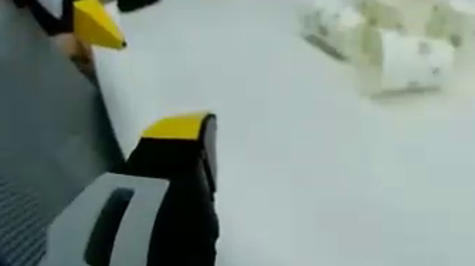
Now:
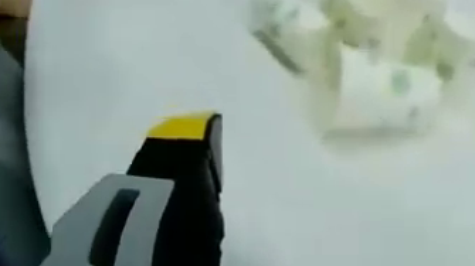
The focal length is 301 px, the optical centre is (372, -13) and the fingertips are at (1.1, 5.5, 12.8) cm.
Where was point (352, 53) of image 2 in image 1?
[388, 34]
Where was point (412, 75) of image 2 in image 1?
[432, 45]
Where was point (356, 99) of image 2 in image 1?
[394, 68]
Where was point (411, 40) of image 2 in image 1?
[428, 23]
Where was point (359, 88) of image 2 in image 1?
[396, 59]
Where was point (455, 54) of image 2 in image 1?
[461, 28]
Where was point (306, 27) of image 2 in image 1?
[347, 25]
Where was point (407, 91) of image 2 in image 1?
[430, 54]
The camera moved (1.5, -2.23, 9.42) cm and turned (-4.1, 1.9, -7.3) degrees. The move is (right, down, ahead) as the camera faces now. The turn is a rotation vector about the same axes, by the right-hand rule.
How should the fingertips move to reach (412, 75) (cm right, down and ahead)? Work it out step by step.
Same point in image 1: (432, 45)
Lens distortion: small
Without the rotation = (432, 45) rotated by (4.1, -1.9, 7.3) degrees = (415, 29)
Disparity in y = 29 - 75 = -46 px
Pixels from centre = 29 - (-13) = 42 px
Depth = (focal length × move down - pixels from centre × move ahead) / disparity = (301 × (-2.23) - 42 × 9.42) / (-46) = (-671.23 - 395.64) / (-46) = -1066.87 / (-46) = 23.2 cm
Right of the camera ≈ 3.2 cm
Down from the camera ≈ 7.1 cm
Offset = (right, down, depth) - fingertips = (3.2, 7.1, 23.2) - (1.1, 5.5, 12.8) = (2.1, 1.6, 10.4) cm
Between the fingers? no
